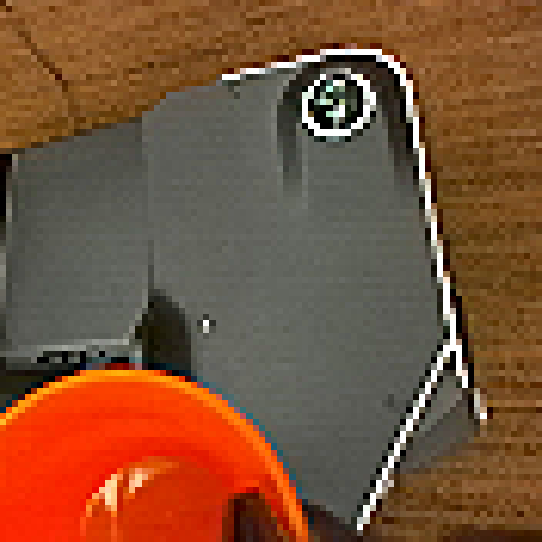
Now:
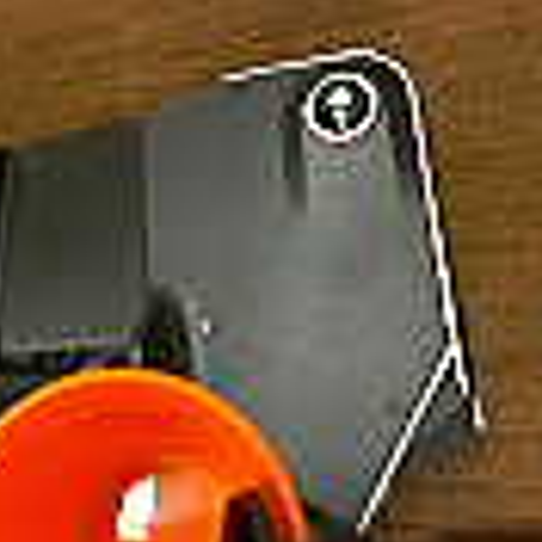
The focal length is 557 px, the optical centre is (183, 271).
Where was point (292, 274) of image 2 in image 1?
[290, 272]
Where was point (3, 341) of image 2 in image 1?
[9, 342]
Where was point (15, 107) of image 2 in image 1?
[14, 110]
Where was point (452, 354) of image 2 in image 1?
[452, 347]
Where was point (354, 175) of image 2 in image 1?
[349, 173]
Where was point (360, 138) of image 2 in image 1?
[355, 134]
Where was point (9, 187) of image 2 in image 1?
[11, 191]
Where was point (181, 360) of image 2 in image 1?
[181, 360]
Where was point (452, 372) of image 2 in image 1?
[452, 365]
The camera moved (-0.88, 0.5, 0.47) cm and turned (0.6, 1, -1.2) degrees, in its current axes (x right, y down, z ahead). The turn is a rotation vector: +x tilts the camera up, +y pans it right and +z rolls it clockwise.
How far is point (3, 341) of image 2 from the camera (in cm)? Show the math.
Same point in image 1: (9, 342)
Lens distortion: small
Without the rotation = (9, 342) rotated by (-0.6, -1, 1.2) degrees = (-3, 345)
Parallax in x = -3 - 3 = -6 px, too small to triangulate
Depth by eye ≈ 55.9 cm
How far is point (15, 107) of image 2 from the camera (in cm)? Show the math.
Same point in image 1: (14, 110)
Lens distortion: small
Without the rotation = (14, 110) rotated by (-0.6, -1, 1.2) degrees = (7, 112)
Parallax in x = 7 - 15 = -8 px, too small to triangulate
Depth by eye ≈ 68.1 cm
